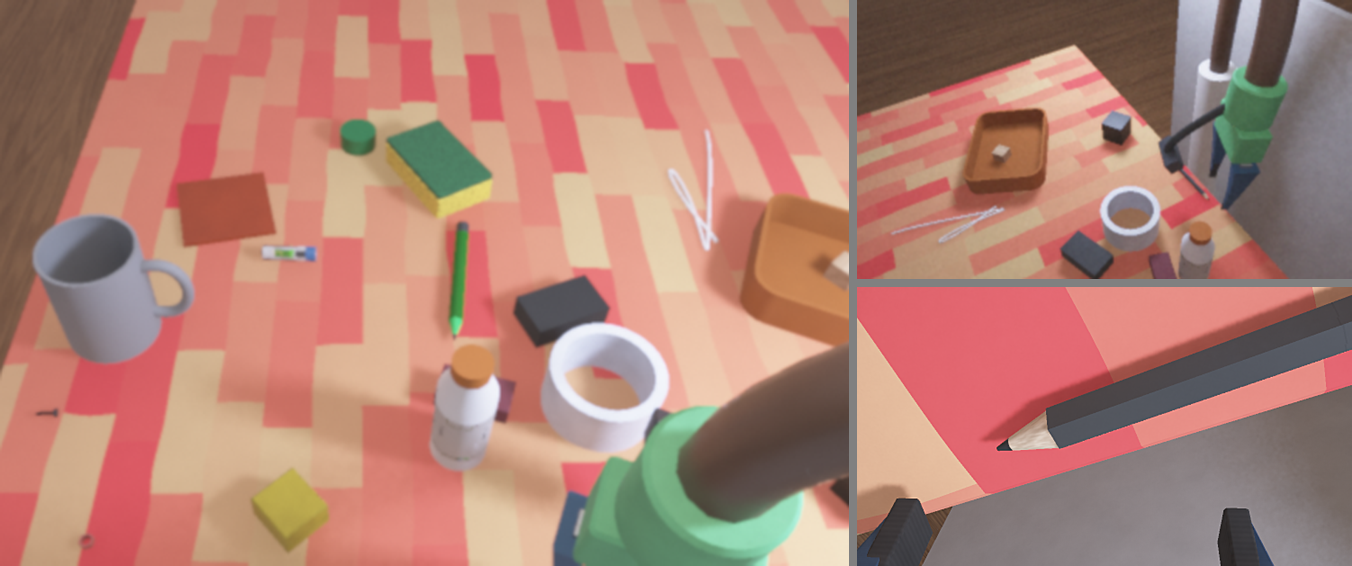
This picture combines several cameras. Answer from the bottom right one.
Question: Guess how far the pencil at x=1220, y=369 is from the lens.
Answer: Close to 8.3 cm.

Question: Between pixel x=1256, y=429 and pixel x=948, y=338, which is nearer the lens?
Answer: Pixel x=948, y=338, by the look of it.

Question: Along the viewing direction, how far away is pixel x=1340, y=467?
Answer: Its depth is about 55.2 cm.

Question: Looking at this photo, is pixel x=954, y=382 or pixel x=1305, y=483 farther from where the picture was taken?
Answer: That would be pixel x=1305, y=483.

